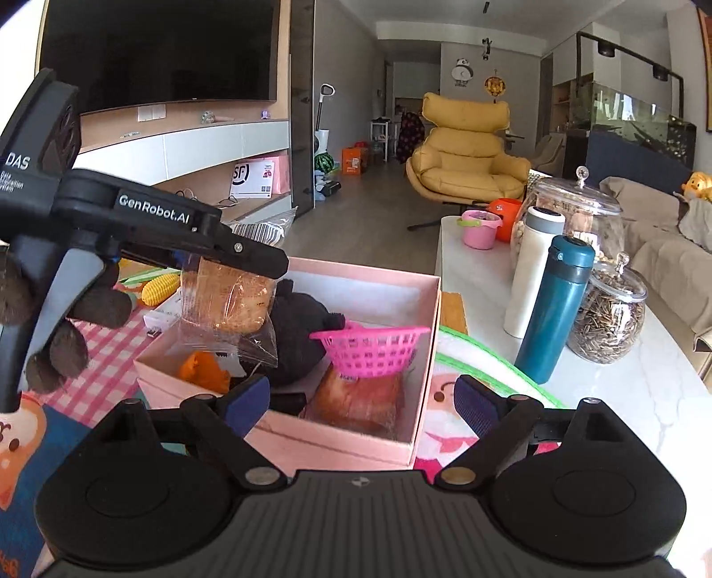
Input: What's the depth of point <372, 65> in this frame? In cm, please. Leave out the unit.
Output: 456.0
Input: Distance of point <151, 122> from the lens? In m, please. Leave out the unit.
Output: 1.115
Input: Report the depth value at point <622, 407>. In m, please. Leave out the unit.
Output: 0.380
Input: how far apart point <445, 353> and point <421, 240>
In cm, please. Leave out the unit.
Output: 184.2
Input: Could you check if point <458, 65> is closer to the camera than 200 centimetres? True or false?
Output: False.
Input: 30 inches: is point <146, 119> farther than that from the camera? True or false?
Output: True.
